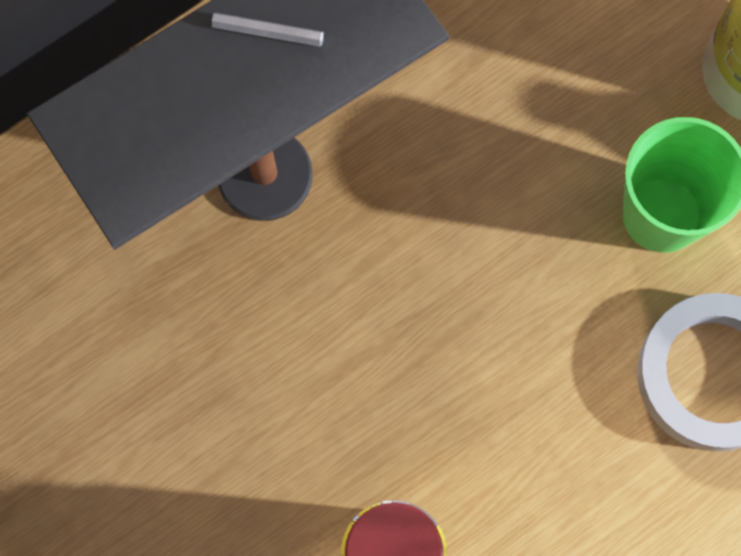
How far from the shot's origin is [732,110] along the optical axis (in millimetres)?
1102

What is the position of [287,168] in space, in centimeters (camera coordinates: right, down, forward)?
(-6.0, -8.0, 109.5)

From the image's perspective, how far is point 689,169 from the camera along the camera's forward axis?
1.068 metres

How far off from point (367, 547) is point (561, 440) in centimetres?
19.1

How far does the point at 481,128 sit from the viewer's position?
3.639 ft

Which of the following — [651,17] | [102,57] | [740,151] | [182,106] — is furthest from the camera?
[102,57]

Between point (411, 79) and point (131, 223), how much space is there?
314 mm

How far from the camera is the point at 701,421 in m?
1.032

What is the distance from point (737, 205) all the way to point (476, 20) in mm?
257

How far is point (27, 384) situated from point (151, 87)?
0.905ft

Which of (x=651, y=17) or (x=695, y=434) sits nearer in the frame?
(x=695, y=434)

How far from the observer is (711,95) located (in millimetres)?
1112

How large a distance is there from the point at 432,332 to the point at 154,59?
29.6 cm

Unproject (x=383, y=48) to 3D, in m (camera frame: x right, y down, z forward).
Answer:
(0.008, -0.139, 0.907)

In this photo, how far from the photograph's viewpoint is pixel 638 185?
1.088 metres

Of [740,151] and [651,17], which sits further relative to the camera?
[651,17]

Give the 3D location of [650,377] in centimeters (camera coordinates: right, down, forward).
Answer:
(19.4, 6.9, 104.0)

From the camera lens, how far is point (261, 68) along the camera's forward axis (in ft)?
2.968

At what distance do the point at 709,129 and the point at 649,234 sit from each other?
0.082 meters

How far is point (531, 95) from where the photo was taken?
3.657ft

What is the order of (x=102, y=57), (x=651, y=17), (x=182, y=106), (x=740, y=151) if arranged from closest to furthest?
(x=182, y=106), (x=740, y=151), (x=651, y=17), (x=102, y=57)

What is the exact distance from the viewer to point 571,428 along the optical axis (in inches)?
41.58
